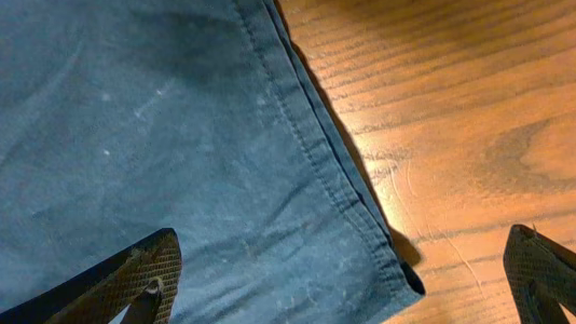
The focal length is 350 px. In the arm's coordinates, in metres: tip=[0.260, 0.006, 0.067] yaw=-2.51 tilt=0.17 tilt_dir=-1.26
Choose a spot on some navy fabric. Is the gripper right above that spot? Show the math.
Navy fabric: at (166, 130)
Going straight down, the gripper lands at: (331, 155)
Offset right in the image ≈ -0.079 m
Offset up in the image ≈ 0.013 m
Image right, in the arm's axes = (cos(yaw), sin(yaw)) = (cos(-2.51), sin(-2.51)) = (-0.807, -0.590)
Image up, in the arm's axes = (-sin(yaw), cos(yaw)) = (0.590, -0.807)
Move = offset right · image right + offset up · image up = -0.079 · (-0.807, -0.590) + 0.013 · (0.590, -0.807) = (0.071, 0.036) m
Goal = tip + move = (0.260, 0.006) + (0.071, 0.036) = (0.331, 0.042) m
Distance to move = √(0.071² + 0.036²) = 0.080 m
Lined up (within 0.02 m)? 0.080 ≥ 0.02, so no
